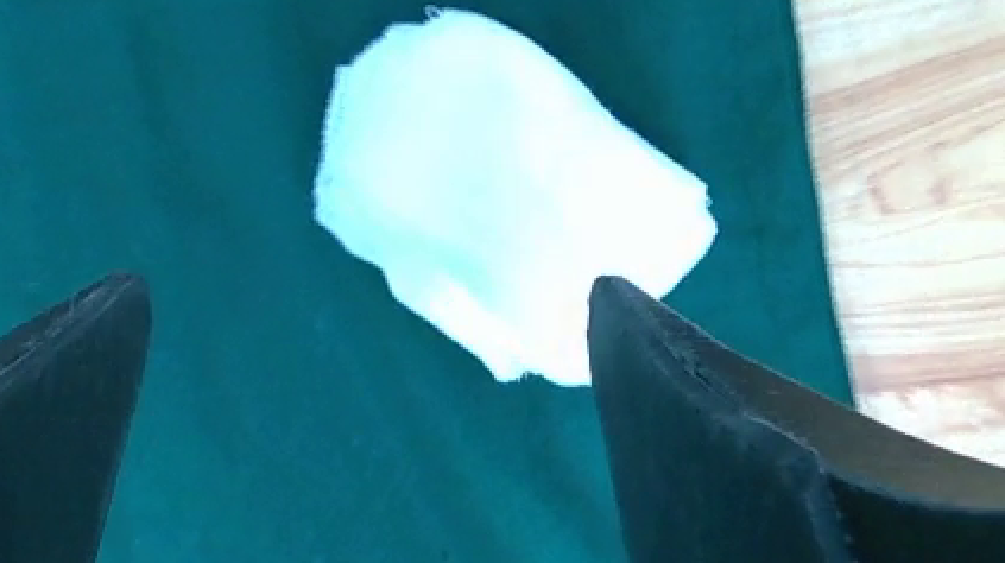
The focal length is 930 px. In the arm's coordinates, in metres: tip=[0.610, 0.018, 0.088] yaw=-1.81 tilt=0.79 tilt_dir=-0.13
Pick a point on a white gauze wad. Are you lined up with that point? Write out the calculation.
White gauze wad: pixel (476, 174)
Going straight down, the gripper lands at: (392, 264)
Offset right in the picture ≈ 0.017 m
Offset up in the picture ≈ 0.019 m
Picture right, in the arm's axes = (cos(yaw), sin(yaw)) = (cos(-1.81), sin(-1.81)) = (-0.237, -0.972)
Picture up, in the arm's axes = (-sin(yaw), cos(yaw)) = (0.972, -0.237)
Move = offset right × picture right + offset up × picture up = 0.017 × (-0.237, -0.972) + 0.019 × (0.972, -0.237) = (0.014, -0.021) m
New position = tip + move = (0.610, 0.018) + (0.014, -0.021) = (0.624, -0.003) m
Length of the move = √(0.014² + (-0.021)²) = 0.025 m
Lined up (within 0.02 m)? 0.025 ≥ 0.02, so no
